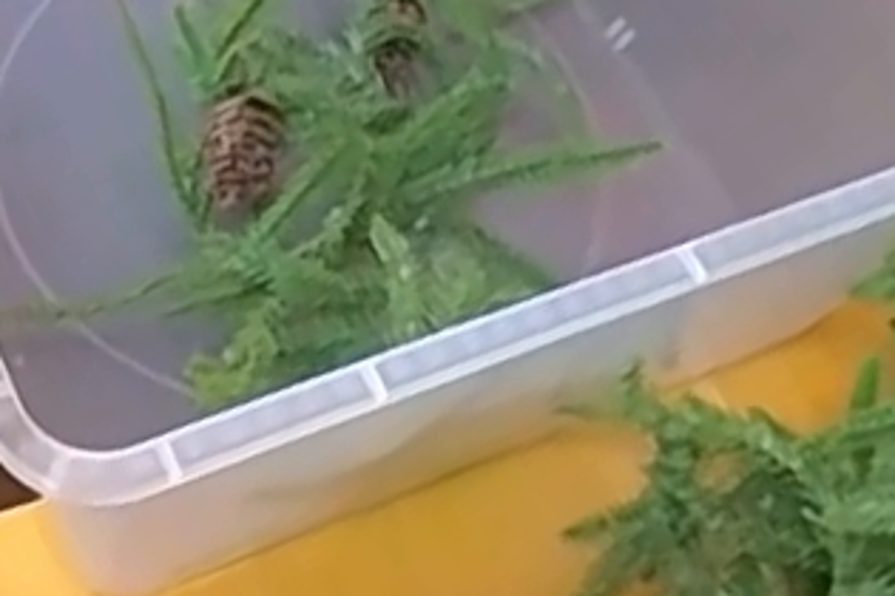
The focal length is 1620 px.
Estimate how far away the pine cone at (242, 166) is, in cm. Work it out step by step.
Edges: (255, 91), (225, 225)
Actual size ≈ 4.1 cm
Size in the image = √((255 - 225)² + (225 - 91)²) = 137 px
Depth = focal length · actual size / size in the image = 1620 · 4.1 / 137 = 48.5 cm
